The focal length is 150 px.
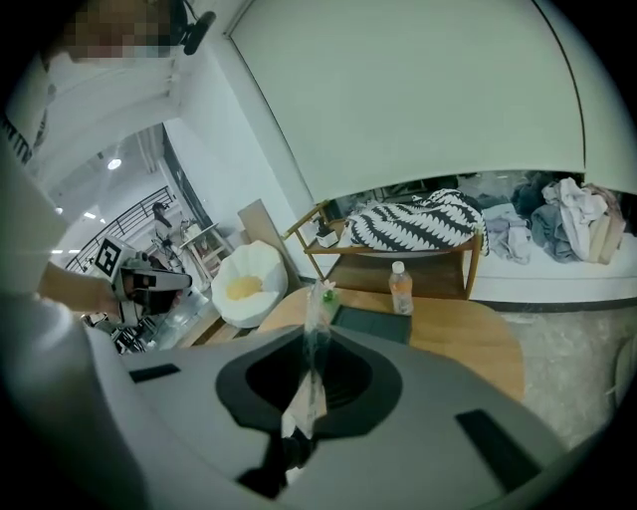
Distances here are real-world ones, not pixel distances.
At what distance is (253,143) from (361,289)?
1.163 m

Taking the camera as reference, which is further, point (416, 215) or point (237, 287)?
point (237, 287)

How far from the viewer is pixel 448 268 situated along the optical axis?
1.726 feet

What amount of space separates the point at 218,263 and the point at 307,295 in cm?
207.9

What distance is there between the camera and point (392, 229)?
401mm

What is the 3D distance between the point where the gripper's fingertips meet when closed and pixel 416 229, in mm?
384

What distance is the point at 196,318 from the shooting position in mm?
1513

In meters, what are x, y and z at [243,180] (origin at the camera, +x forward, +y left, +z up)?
(1.218, 0.668, 0.655)

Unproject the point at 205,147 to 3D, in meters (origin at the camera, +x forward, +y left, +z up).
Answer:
(1.262, 1.254, 1.183)

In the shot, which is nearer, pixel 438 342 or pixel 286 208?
pixel 438 342

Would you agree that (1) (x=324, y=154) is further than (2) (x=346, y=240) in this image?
Yes

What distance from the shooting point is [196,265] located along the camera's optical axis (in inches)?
69.42

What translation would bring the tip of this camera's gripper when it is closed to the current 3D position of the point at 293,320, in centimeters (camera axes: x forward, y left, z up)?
(56.8, 10.5, -26.8)

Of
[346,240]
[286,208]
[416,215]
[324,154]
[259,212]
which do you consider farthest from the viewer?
[259,212]

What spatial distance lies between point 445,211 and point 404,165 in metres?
0.503

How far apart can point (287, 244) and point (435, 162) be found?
1.277 m

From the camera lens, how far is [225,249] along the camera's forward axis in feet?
6.224

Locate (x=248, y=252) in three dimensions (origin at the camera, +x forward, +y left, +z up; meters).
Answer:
(1.603, 0.767, 0.002)

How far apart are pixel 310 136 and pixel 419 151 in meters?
0.671

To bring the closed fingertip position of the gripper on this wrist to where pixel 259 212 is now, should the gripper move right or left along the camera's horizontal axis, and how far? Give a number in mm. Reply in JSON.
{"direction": "left", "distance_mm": 548}

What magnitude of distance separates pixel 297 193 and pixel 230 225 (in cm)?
154.2

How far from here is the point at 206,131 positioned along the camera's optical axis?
108.3 cm

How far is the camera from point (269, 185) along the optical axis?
41.64 inches

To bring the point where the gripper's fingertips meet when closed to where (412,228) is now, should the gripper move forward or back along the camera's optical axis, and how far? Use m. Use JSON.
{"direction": "forward", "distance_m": 0.254}

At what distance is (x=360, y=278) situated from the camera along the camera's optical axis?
74.4 centimetres

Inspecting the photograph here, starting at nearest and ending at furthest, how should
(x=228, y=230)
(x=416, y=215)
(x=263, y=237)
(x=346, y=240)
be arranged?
(x=416, y=215) < (x=346, y=240) < (x=263, y=237) < (x=228, y=230)

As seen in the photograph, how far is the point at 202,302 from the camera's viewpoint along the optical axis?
1764 mm
